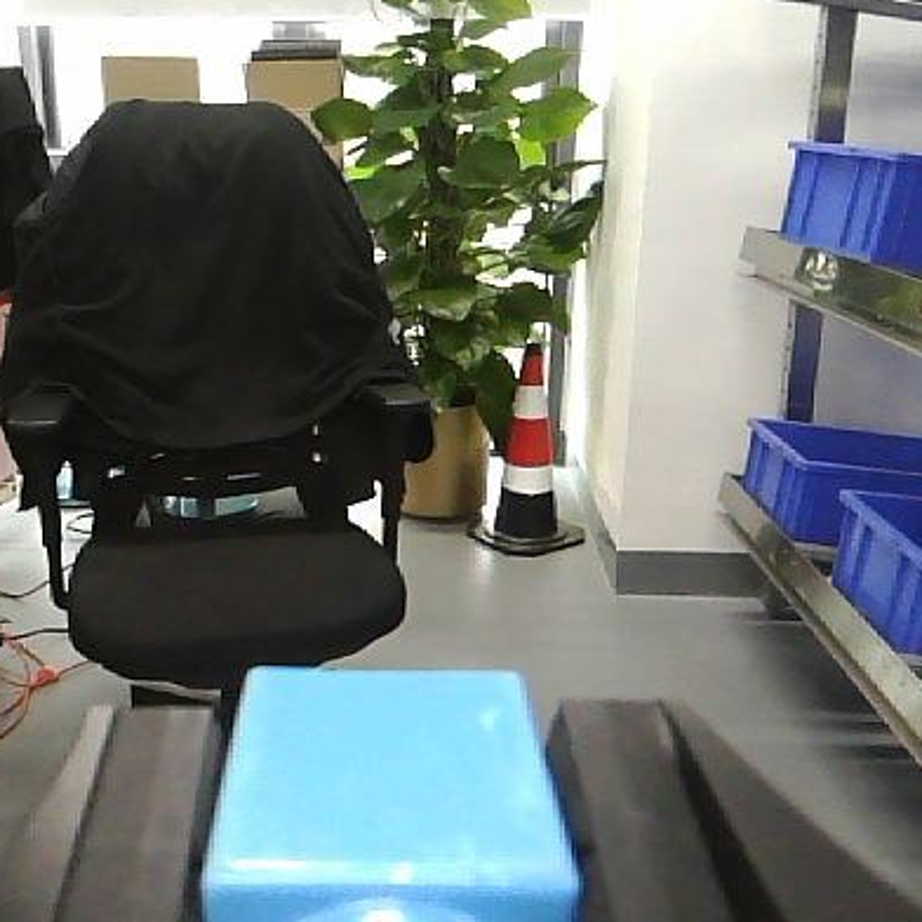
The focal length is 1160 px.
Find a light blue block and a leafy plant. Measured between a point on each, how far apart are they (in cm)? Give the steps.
Light blue block: pixel (393, 880), depth ≈ 8.3 cm
Leafy plant: pixel (478, 217), depth ≈ 295.8 cm
Gap across the image ≈ 72.2 cm
Depth gap = 295.8 − 8.3 = 287.5 cm
Straight-line distance = √(gap across the image² + depth gap²) = √(72.2² + 287.5²) = 296.4 cm
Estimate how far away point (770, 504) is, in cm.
222.2
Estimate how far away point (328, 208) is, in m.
1.94
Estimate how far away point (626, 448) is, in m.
2.59
